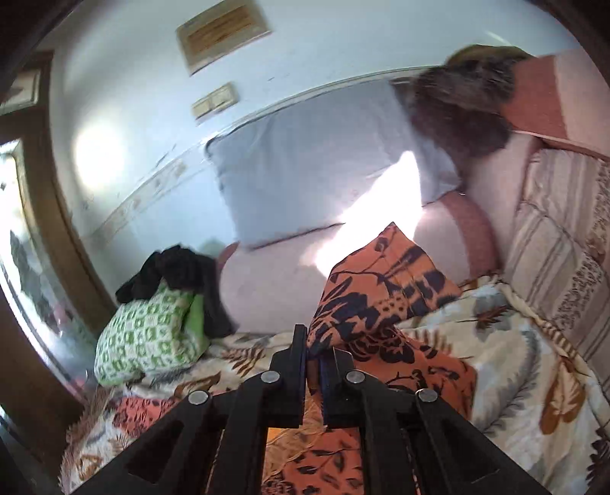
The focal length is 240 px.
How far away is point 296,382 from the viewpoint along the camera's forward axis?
0.078 m

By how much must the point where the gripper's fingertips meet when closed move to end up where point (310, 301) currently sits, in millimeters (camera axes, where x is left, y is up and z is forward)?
(-2, -40, 403)

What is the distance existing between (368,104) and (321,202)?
299mm

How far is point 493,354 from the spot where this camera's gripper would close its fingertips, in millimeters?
367

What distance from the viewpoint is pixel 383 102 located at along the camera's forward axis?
47.5 cm

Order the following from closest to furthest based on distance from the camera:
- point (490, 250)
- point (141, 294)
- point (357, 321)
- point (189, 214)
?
1. point (357, 321)
2. point (490, 250)
3. point (141, 294)
4. point (189, 214)

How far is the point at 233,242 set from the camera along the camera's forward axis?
82.8 centimetres

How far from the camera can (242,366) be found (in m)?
0.510

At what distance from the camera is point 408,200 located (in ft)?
1.709

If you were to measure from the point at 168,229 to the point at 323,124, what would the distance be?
0.723m

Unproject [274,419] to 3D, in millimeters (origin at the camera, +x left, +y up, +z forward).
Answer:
(11, -49, 64)

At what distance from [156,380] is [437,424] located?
2.444 feet

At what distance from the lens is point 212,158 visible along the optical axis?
0.611 metres

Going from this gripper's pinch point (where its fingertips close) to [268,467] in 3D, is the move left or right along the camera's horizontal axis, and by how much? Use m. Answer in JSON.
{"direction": "left", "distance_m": 0.067}

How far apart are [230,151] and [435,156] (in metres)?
0.565

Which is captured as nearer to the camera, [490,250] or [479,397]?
[479,397]

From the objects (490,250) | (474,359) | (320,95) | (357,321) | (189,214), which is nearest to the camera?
(357,321)

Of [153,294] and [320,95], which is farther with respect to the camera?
[153,294]

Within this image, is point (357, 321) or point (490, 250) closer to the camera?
point (357, 321)

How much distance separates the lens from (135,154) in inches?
26.96

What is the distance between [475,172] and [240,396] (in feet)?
2.358

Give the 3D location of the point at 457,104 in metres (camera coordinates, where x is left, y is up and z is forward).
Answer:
(-0.384, 0.423, 0.403)

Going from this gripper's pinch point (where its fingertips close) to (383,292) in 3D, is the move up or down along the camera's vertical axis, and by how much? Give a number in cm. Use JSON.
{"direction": "up", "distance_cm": 2.5}

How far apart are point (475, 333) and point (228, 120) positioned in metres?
0.878

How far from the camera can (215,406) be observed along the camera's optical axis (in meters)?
0.061

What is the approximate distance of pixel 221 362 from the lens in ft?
1.797

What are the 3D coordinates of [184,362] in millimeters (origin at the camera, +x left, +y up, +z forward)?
(317, -239, 498)
